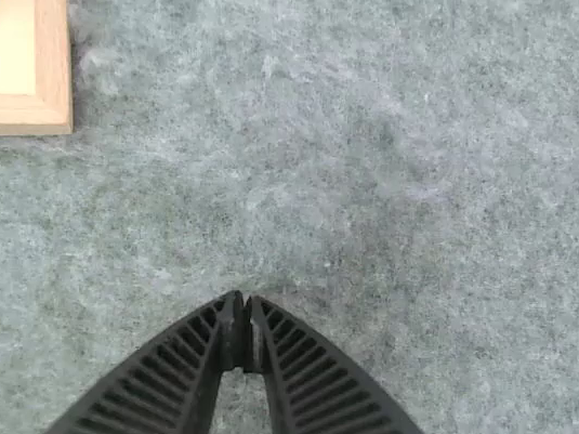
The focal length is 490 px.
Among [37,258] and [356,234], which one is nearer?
[37,258]

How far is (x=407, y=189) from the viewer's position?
181 millimetres

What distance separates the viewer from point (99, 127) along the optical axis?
0.500ft

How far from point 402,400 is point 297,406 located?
81mm

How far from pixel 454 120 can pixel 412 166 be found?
3.0 cm

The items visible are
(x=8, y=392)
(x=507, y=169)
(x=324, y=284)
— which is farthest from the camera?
(x=507, y=169)

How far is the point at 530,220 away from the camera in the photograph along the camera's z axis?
19.5cm

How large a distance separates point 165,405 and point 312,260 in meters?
0.081

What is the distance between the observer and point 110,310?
139 millimetres

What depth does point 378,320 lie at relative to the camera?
163 millimetres

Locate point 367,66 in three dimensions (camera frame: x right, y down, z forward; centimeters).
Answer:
(3.0, -5.8, 19.1)

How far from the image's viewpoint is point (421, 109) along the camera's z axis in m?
0.193

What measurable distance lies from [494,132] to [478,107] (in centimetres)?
1.2

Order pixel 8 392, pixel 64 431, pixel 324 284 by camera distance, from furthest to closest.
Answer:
1. pixel 324 284
2. pixel 8 392
3. pixel 64 431

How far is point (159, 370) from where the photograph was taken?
0.329 ft

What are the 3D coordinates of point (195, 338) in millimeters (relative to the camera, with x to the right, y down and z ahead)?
(-22, 28, 112)

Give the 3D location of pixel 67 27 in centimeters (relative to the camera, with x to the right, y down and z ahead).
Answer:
(-6.9, -5.9, 15.2)

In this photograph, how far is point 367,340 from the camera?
0.160 m

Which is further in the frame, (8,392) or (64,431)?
(8,392)

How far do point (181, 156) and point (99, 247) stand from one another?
1.52 inches

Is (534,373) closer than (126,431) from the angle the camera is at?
No

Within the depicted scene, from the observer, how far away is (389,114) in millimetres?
188

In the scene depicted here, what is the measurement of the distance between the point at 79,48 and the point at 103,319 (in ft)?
0.286
